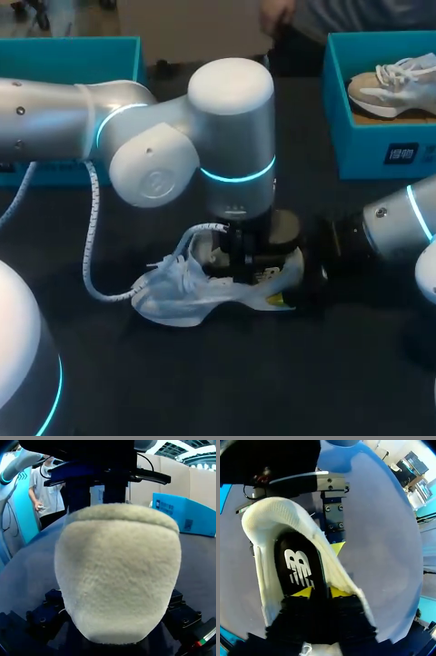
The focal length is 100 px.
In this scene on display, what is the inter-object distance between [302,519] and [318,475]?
0.159 ft

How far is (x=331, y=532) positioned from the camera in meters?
0.101

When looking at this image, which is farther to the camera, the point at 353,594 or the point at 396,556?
the point at 396,556

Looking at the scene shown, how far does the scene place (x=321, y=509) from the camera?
170 millimetres

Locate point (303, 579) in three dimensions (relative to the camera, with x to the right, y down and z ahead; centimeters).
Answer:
(-2.8, 3.8, 10.6)

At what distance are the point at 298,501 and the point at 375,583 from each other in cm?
22.7

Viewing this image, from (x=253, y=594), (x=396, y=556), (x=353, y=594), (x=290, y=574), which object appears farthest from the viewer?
(x=396, y=556)

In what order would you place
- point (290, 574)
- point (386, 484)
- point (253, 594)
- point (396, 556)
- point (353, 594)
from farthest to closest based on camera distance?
1. point (386, 484)
2. point (396, 556)
3. point (253, 594)
4. point (290, 574)
5. point (353, 594)

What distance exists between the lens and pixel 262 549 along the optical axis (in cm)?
7.1

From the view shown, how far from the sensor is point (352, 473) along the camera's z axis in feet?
0.649

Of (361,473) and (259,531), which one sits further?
(361,473)

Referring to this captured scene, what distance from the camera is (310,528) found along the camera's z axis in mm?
63

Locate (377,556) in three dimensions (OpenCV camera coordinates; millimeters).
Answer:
(103, 16, 177)

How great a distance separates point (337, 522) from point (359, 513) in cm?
10.8

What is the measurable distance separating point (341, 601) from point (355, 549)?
0.382 ft

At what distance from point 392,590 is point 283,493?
273 mm

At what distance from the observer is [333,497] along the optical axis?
3.22 inches

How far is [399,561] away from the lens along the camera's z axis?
0.614ft

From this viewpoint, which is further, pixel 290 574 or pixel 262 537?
pixel 290 574

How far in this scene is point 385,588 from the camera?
0.568 ft

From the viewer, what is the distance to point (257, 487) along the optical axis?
0.064m

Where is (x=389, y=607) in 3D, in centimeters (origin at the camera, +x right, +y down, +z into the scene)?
(16.0, 14.8, 17.1)

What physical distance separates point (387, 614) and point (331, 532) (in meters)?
0.254
